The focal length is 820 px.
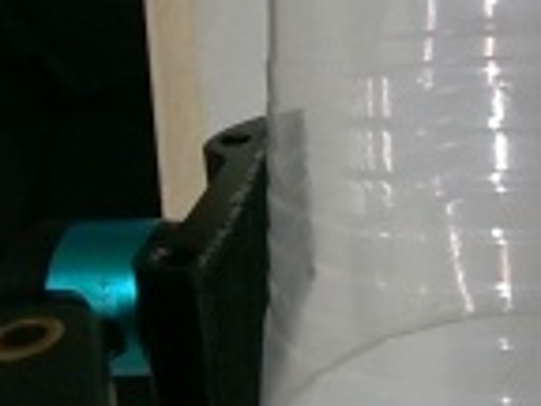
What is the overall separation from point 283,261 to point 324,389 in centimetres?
1.4

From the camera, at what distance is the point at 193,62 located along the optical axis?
22.9 centimetres

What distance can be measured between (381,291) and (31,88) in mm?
336

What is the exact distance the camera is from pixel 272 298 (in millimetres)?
90

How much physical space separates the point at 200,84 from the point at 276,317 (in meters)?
0.15

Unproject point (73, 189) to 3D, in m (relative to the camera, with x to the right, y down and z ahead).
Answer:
(-0.084, -0.007, 0.389)

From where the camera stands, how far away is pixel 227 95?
0.23m

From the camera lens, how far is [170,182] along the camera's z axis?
0.761ft

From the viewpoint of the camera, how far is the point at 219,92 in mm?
228

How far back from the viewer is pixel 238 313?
0.09m

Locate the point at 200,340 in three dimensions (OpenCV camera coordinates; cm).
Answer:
(-0.6, 1.2, 7.9)

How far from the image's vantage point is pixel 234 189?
3.50 inches

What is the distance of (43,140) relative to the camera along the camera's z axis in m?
0.39

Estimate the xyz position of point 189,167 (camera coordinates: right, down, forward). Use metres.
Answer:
(-0.021, -0.010, 0.230)

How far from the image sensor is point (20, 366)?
0.07 m
